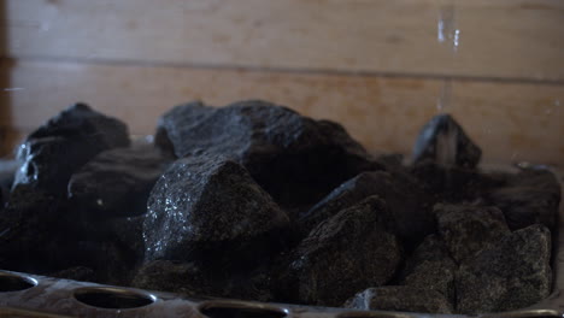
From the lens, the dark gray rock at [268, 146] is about 0.675 m away.
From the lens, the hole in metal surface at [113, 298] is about 0.515 m away.
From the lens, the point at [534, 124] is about 0.848 m away.
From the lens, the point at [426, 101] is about 0.913 m away.
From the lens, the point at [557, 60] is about 0.799 m away.
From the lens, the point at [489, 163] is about 0.870 m away.
